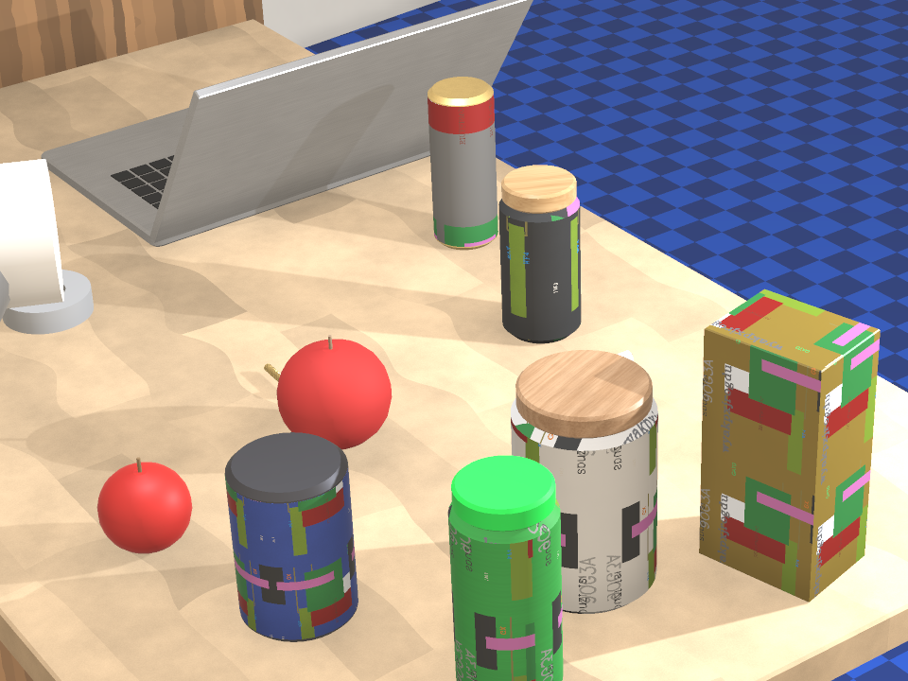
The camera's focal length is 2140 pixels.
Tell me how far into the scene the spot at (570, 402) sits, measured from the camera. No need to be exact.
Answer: Estimated at 1.3 m.
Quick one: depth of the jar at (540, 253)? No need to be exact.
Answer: Somewhere near 1.6 m.
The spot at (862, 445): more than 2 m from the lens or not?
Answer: No.
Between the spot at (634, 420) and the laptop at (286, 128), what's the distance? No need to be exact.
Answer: Best guess: 0.6 m.
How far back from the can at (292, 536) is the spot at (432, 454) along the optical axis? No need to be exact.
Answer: It's 0.2 m deeper.
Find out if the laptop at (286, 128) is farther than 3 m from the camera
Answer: No.
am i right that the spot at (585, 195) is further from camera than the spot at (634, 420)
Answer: Yes.
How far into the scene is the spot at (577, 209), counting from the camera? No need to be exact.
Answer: It's roughly 1.6 m from the lens.
